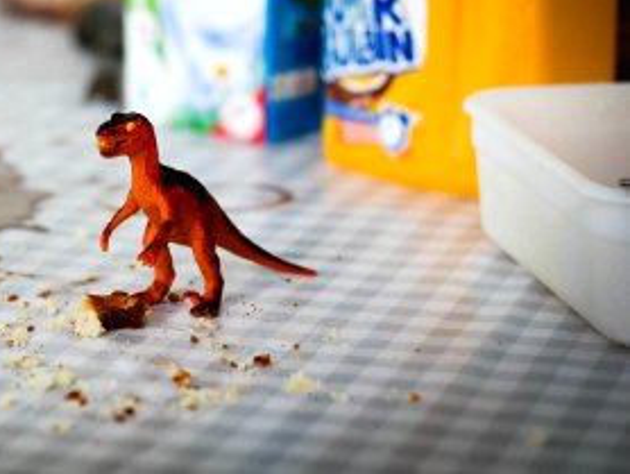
camera to the orange toy dinosaur seen at (175, 216) distance pls
Give it in cm. Format: JSON
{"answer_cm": 76.2}

How far is the bread crumb seen at (109, 314) away from the orange toy dinosaur seen at (175, 216) in cm? Format: JSON
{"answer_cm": 4.0}

For the point at (16, 89) and the point at (273, 318), which is farther from the camera? Format: JSON
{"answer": "point at (16, 89)"}

At what distance from the camera does the bread crumb seen at (109, 314) appear in cm? Format: JSON
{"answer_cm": 76.6}

Estimate the distance from the camera to the point at (239, 85). Give it in cm. Format: JSON
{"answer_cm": 96.3}

Need depth of the point at (207, 119) from the camera. Give it in cm. Format: JSON
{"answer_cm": 97.8}

